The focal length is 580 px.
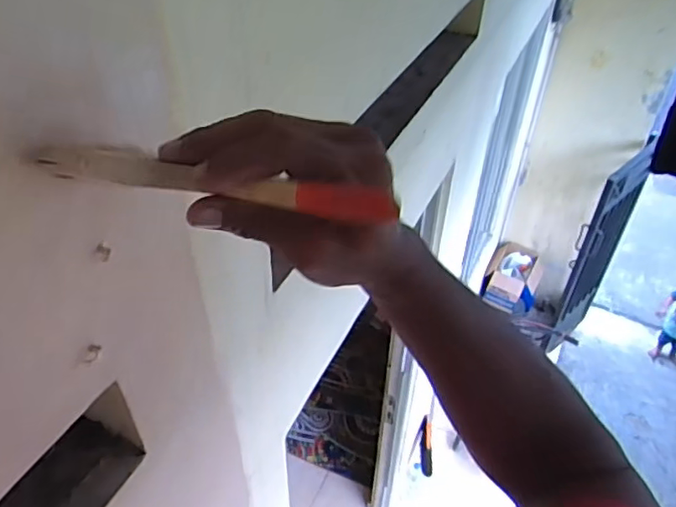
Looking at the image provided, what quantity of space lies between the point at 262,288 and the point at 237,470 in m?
0.28

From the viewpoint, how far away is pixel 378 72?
0.86 metres

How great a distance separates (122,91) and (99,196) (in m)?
0.07

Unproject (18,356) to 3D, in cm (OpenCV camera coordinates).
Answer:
(-20.2, 6.5, 36.7)

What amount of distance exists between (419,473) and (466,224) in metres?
1.28

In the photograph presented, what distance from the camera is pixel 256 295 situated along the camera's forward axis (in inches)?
25.86

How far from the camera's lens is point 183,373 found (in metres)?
0.56

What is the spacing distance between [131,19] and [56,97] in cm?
7.5

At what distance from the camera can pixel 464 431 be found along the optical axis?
1.333 feet

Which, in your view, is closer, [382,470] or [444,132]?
[444,132]

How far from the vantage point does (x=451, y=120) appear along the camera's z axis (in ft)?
4.53

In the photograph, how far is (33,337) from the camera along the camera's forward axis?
1.224 ft

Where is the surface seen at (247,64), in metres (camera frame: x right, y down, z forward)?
(-0.078, -0.164, 0.502)

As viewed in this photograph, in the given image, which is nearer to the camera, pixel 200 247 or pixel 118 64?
pixel 118 64

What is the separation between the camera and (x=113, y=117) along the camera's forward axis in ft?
1.21

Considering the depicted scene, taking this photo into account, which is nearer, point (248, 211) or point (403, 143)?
point (248, 211)

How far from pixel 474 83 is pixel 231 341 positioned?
102.2cm

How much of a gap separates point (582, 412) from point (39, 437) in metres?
0.38

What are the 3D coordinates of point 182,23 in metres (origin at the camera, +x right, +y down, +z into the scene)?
(-0.111, -0.164, 0.413)

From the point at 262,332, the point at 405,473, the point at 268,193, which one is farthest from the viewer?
the point at 405,473

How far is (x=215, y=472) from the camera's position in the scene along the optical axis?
27.91 inches

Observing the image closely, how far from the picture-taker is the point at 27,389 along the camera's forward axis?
380mm

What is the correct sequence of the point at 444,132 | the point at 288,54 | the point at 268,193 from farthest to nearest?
the point at 444,132
the point at 288,54
the point at 268,193
